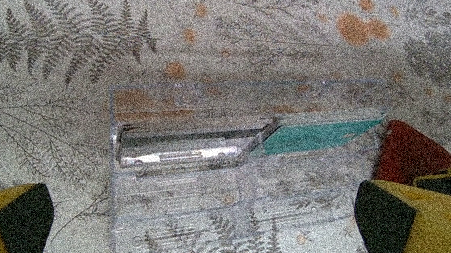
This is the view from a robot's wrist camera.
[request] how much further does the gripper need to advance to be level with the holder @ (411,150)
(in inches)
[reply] 7.7
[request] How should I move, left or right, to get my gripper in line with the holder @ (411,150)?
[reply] right
